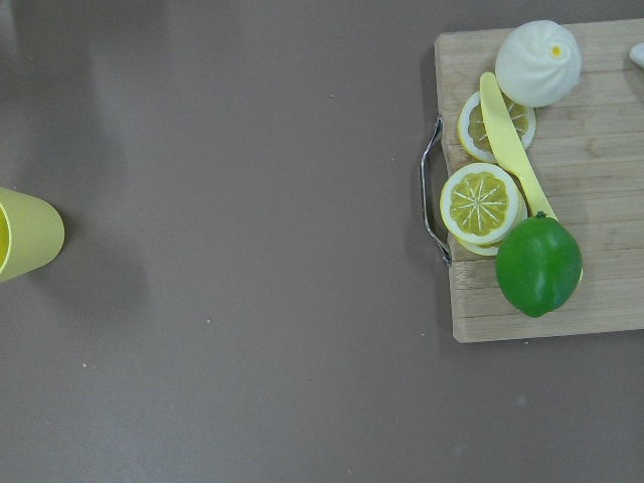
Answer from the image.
Input: Now find how far pixel (586, 116) is from pixel (602, 274). Answer in centimeters.
Output: Somewhere around 12.2 cm.
Input: Estimate the distance that separates pixel (553, 261) and pixel (615, 216). Answer in centimeters.
Output: Best guess: 9.2 cm.
Input: Please report the distance between the lens and pixel (615, 216). Answer in centimeters.
Output: Around 35.9 cm.
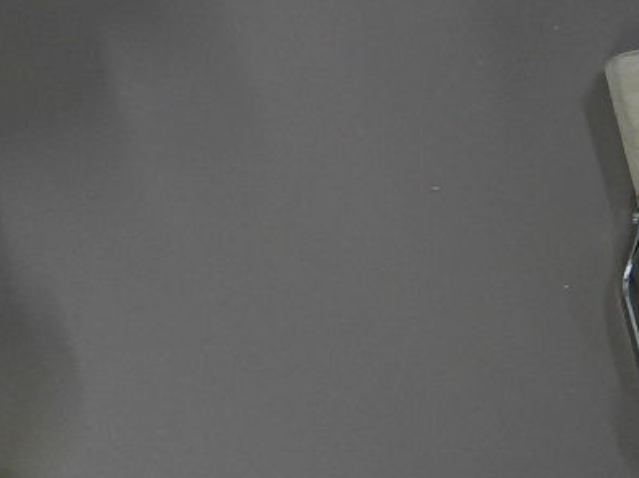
Input: Now find how far pixel (326, 298) is from pixel (318, 397). Answer in centimeters.
Output: Somewhere around 4.2 cm.
Input: Estimate the distance that separates pixel (274, 208) and pixel (638, 384). Answer in centimeters.
Output: Best guess: 17.3 cm.
Input: Please report the distance between the lens and pixel (638, 384). Answer in centimeters.
Output: Around 31.7 cm.
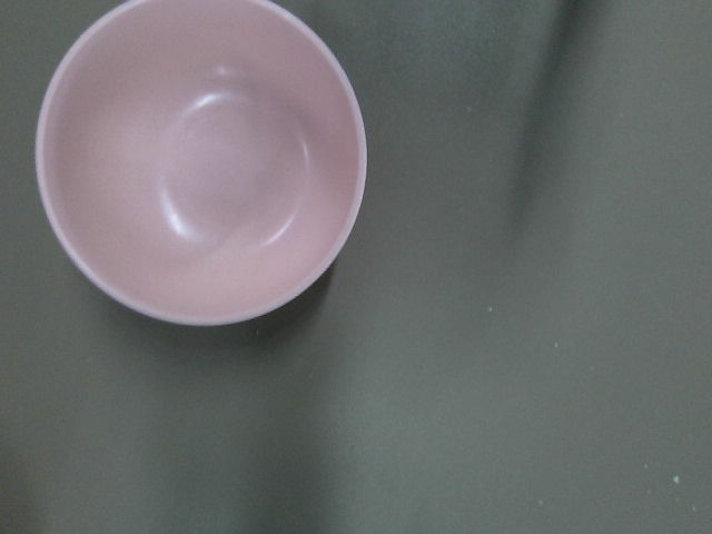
Input: Now find how far pixel (52, 435) is from pixel (39, 377). Answer in centimeters.
Output: Somewhere around 3.1 cm.
Input: Estimate the distance that separates pixel (621, 119) and pixel (220, 369). Answer in centimeters.
Output: Best guess: 23.8 cm.
Input: Please report the distance between the lens and pixel (39, 377). Answer in centimeters.
Output: Around 26.6 cm.
